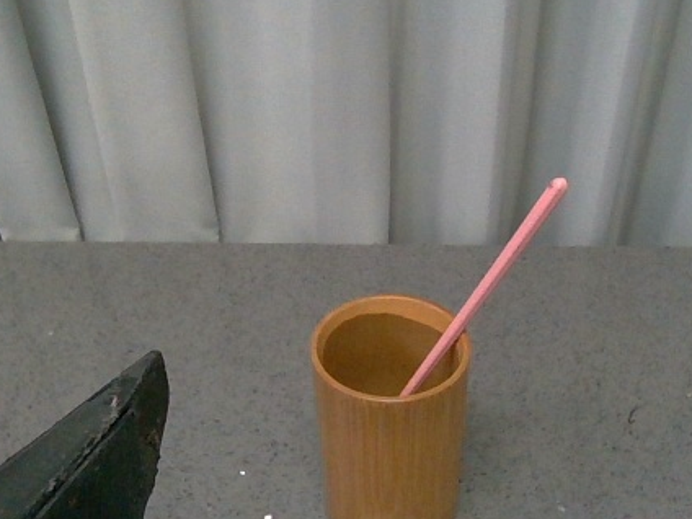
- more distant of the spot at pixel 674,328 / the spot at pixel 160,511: spot at pixel 674,328
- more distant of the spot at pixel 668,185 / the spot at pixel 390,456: spot at pixel 668,185
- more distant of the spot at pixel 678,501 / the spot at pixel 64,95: spot at pixel 64,95
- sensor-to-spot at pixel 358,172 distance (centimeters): 61.0
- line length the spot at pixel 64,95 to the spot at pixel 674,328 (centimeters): 57.5
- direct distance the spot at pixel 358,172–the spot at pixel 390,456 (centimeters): 33.6
